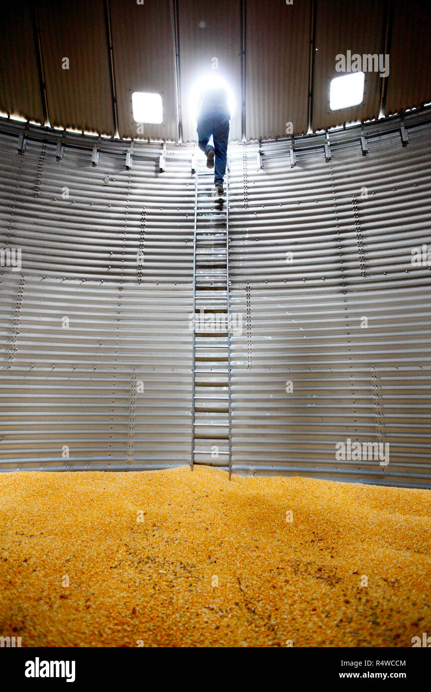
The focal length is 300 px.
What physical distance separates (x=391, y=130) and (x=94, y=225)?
591cm

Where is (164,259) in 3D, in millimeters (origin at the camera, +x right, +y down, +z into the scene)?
(-909, -1564, 5383)

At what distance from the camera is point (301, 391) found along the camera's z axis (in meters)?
4.59

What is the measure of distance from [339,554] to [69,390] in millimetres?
4072

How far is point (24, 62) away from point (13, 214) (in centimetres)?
330

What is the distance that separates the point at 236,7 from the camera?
577 cm

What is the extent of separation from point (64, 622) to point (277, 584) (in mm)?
1276

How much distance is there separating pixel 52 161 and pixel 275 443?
668cm

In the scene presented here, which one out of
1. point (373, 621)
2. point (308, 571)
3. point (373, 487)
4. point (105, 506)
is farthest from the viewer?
point (373, 487)

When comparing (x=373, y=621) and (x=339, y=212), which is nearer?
(x=373, y=621)

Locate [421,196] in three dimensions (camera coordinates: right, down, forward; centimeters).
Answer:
(353, -256, 513)

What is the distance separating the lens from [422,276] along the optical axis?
15.5 feet

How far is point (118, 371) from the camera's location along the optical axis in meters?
4.77

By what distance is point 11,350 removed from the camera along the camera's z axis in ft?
15.4

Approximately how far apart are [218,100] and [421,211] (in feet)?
13.6

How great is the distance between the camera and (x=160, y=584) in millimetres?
1958

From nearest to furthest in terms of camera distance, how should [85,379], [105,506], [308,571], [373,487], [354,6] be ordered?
[308,571] → [105,506] → [373,487] → [85,379] → [354,6]

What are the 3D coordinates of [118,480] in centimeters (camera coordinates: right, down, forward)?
(-128, 178, 395)

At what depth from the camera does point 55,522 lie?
2.75 meters

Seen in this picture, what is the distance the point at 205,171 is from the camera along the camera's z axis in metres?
6.14

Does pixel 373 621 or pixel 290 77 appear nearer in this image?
pixel 373 621

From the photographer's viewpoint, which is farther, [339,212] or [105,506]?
[339,212]

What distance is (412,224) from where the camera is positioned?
16.5ft
